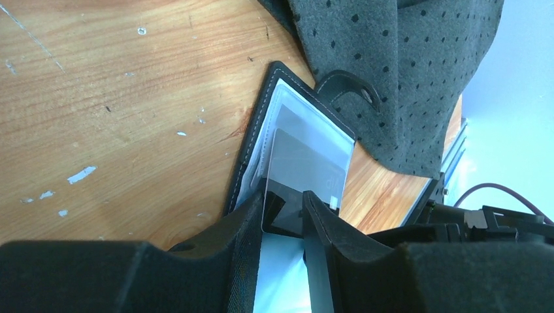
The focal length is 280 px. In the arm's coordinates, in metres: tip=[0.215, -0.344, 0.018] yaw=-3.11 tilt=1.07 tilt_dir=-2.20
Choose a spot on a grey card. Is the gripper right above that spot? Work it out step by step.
Grey card: pixel (307, 162)
Where the gripper would land: (273, 192)
Offset right in the image ~ 0.029 m
Offset up in the image ~ 0.014 m
Image right, in the arm's axes = (cos(yaw), sin(yaw)) = (cos(-3.11), sin(-3.11)) = (-1.000, -0.032)
Image up, in the arm's axes = (-sin(yaw), cos(yaw)) = (0.032, -1.000)
Move = offset right * image right + offset up * image up = 0.029 * (-1.000, -0.032) + 0.014 * (0.032, -1.000) = (-0.029, -0.015) m
New position = tip + move = (0.215, -0.344) + (-0.029, -0.015) = (0.186, -0.359) m
Length of the move = sqrt((-0.029)**2 + (-0.015)**2) = 0.033 m
Lined up (within 0.02 m)? 0.033 >= 0.02, so no
